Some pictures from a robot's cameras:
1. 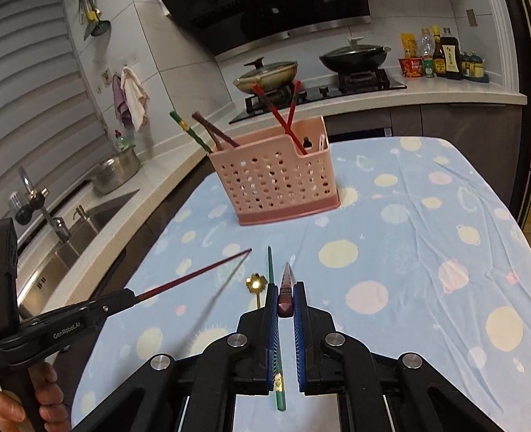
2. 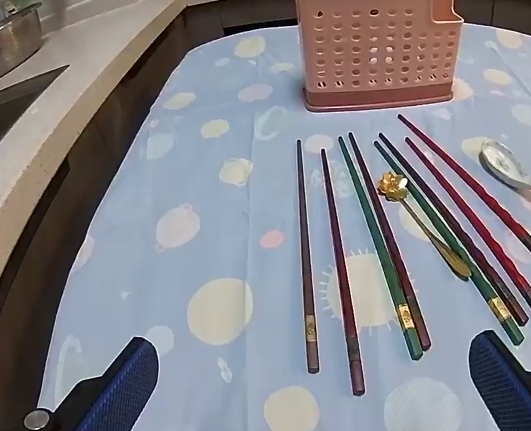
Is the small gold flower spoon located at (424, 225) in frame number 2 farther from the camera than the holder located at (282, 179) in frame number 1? no
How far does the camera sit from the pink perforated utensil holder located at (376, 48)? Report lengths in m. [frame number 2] 0.367 metres
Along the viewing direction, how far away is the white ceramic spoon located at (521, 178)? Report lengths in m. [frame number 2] 0.299 metres
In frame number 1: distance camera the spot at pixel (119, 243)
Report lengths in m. 0.513 metres
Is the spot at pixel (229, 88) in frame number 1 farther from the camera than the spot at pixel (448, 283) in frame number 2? yes
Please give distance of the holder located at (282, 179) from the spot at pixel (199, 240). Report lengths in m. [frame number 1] 0.195 metres
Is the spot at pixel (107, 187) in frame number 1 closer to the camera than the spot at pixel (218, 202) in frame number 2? no
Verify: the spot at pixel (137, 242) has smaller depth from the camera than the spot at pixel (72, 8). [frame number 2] yes
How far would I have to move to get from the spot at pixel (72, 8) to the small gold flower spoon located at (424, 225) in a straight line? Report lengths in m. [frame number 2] 1.031 metres
